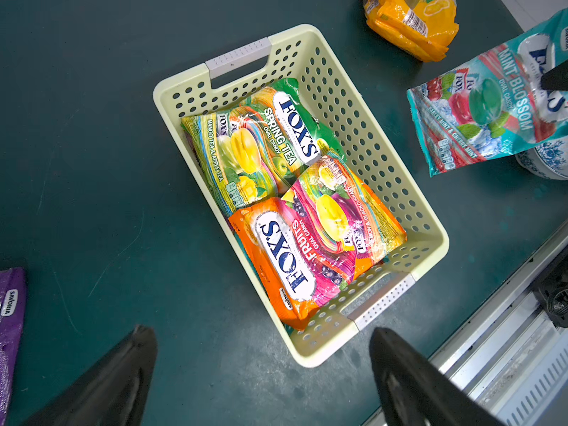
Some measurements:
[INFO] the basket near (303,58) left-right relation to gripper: right
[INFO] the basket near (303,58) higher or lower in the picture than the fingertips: higher
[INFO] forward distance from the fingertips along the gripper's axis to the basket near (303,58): 30.0 centimeters
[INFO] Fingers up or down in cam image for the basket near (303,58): up
